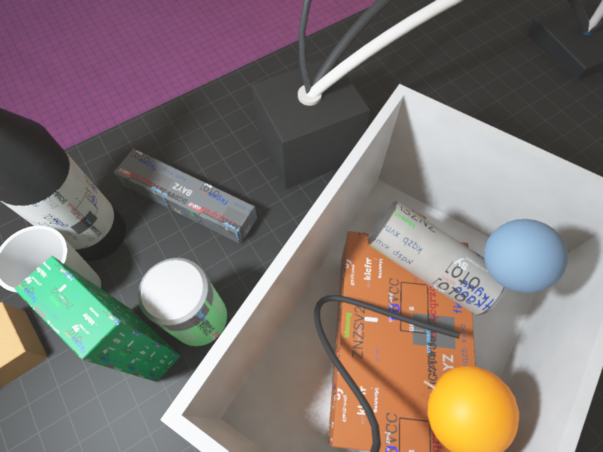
How far from the camera would you say the can at (436,258) is? Answer in inches. approximately 16.0in
Okay, how far behind the spot at pixel (371,261) does the spot at pixel (411,173) sit? Answer in inches. approximately 3.7in
the depth at the box at (391,352)? Answer in inches. approximately 16.0in
How far is the spot at pixel (442,410) from where the picture was taken? Answer in inches. approximately 13.2in
Is the spot at pixel (311,172) set back farther from the camera than the spot at pixel (493,361)? yep
Which is the more faraway one, the spot at pixel (179,242) or the spot at pixel (433,53)? the spot at pixel (433,53)
